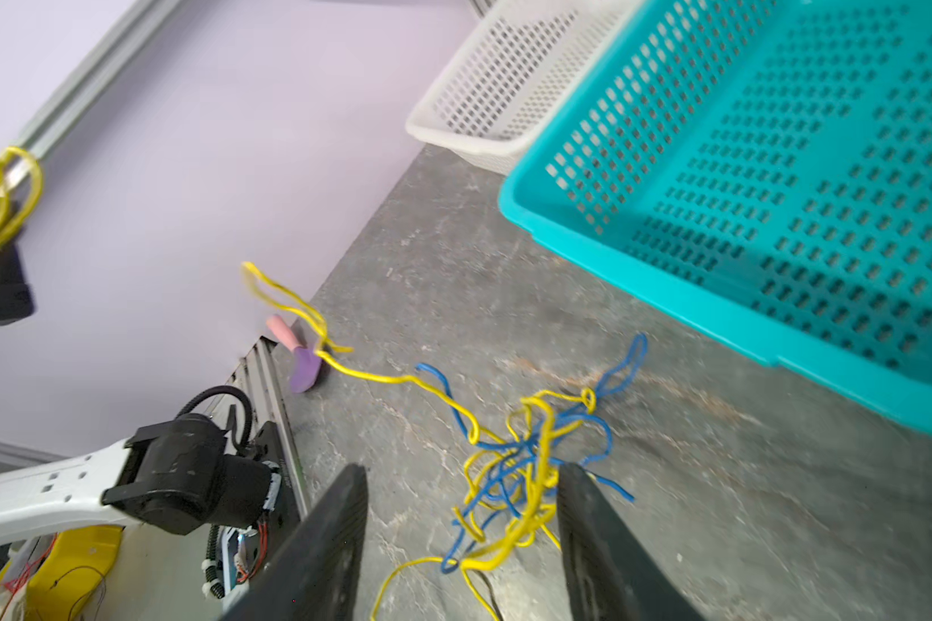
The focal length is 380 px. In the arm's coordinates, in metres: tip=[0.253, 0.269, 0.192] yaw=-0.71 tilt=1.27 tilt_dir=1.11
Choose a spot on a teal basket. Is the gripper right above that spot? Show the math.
Teal basket: pixel (764, 169)
Spot straight below the gripper: (671, 558)
Gap right in the image: about 0.139 m
Gap up in the image: about 0.209 m
Image right, in the arm's axes = (cos(yaw), sin(yaw)) = (cos(-0.71), sin(-0.71)) = (0.758, -0.652)
Image up, in the arm's axes = (-sin(yaw), cos(yaw)) = (0.652, 0.758)
Move = gap right * image right + gap up * image up = 0.139 * (0.758, -0.652) + 0.209 * (0.652, 0.758) = (0.242, 0.068) m
Target = tip + move = (0.253, 0.269) + (0.242, 0.068) = (0.495, 0.337) m
Length of the move = sqrt(0.242^2 + 0.068^2) = 0.251 m
Lined up (within 0.02 m)? 0.251 >= 0.02, so no
